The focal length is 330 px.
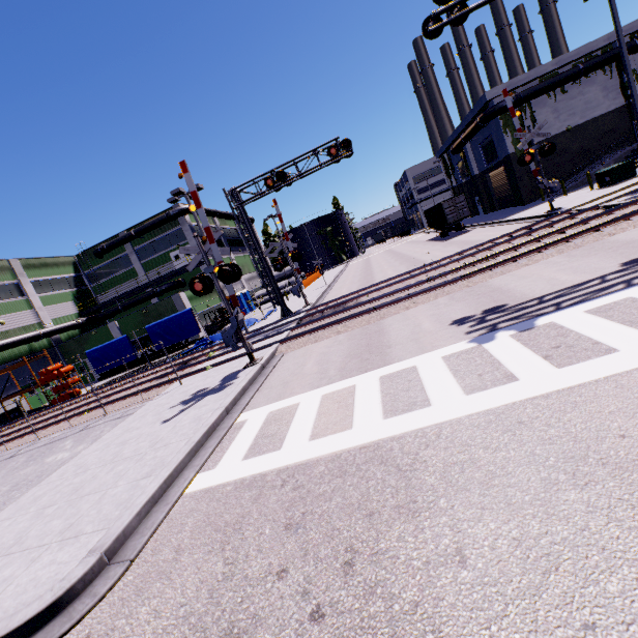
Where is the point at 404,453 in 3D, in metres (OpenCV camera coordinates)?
(1.19, 1.86, 4.65)

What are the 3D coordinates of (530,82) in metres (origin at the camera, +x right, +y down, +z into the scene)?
(18.80, -21.01, 29.18)

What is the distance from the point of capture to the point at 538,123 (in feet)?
98.1

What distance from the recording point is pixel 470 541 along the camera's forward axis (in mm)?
3105

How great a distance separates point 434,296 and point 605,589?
34.5 ft

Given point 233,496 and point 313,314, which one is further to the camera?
point 313,314

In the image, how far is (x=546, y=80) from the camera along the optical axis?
27.9 meters

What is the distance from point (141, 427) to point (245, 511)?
23.3ft

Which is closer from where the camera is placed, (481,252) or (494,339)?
(494,339)

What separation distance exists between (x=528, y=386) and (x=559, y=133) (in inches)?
1412

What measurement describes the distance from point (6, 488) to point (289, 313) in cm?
1522

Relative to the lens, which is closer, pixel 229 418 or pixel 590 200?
pixel 229 418

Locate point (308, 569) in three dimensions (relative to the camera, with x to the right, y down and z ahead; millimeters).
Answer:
(-113, 2609, 3503)

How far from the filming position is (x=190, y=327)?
23.7 m

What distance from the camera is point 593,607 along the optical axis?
7.63 feet

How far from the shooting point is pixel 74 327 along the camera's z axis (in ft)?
121

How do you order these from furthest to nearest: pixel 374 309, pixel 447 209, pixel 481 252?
pixel 447 209, pixel 481 252, pixel 374 309

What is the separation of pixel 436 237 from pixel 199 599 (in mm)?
41825

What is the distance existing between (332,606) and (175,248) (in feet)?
138

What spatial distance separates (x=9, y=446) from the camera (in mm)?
16810

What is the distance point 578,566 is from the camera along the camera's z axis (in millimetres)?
2590

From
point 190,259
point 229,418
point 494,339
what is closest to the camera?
point 494,339

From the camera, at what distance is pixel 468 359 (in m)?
6.54
